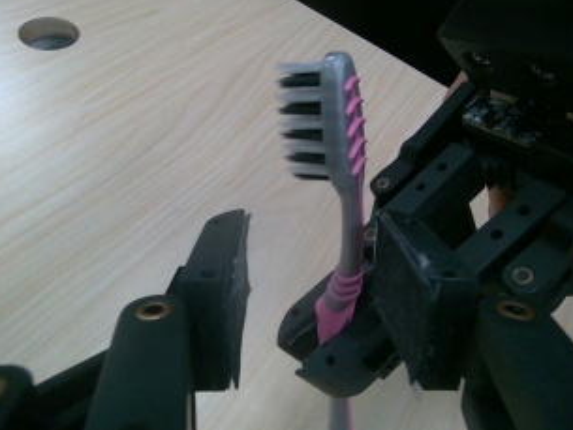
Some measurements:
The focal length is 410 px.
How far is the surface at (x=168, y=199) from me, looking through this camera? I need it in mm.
Roughly 290 millimetres from the viewpoint.

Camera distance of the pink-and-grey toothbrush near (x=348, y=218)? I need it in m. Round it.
I'd estimate 0.12 metres.

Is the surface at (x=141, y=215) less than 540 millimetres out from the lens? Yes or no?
yes

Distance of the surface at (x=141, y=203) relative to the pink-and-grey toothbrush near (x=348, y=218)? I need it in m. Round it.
The distance is about 0.21 metres.

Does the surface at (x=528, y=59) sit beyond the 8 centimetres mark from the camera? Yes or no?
yes

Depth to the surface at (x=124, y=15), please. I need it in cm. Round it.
Roughly 40 centimetres from the viewpoint.

